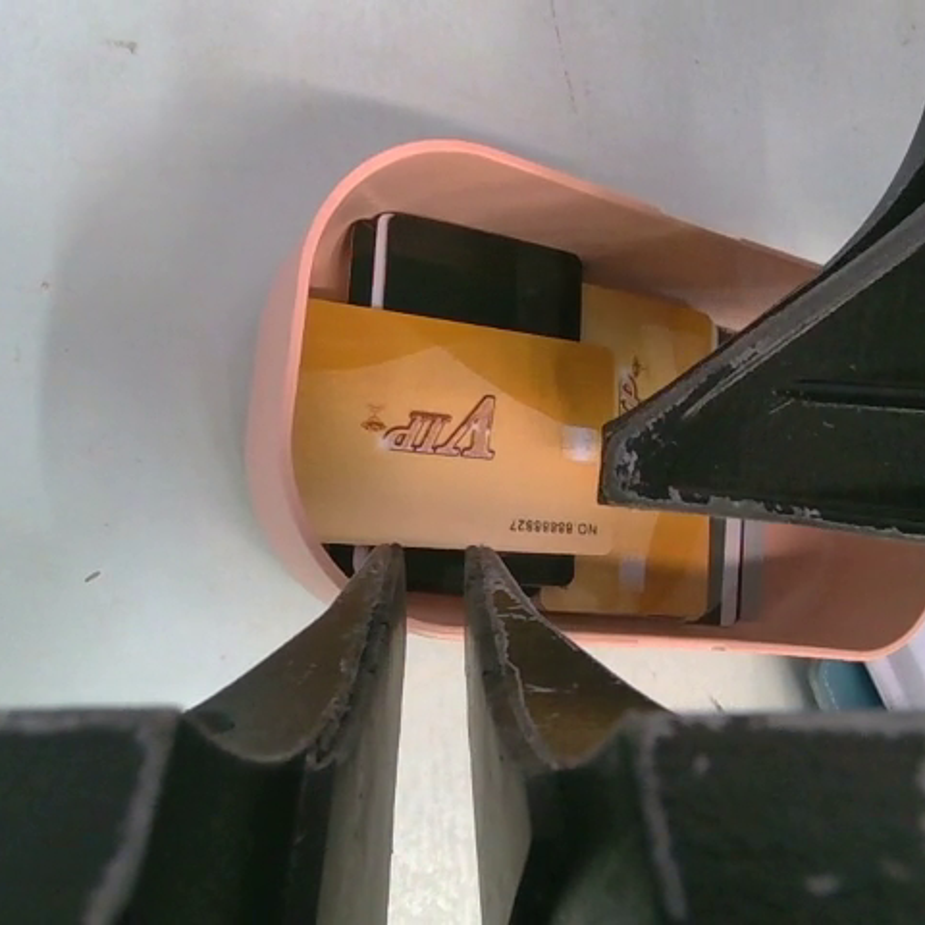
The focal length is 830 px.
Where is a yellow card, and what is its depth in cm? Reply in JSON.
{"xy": [451, 413], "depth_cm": 19.5}
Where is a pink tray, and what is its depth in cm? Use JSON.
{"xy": [848, 586], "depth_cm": 22.6}
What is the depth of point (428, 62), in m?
0.22
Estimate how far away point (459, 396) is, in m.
0.20
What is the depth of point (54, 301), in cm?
17.4
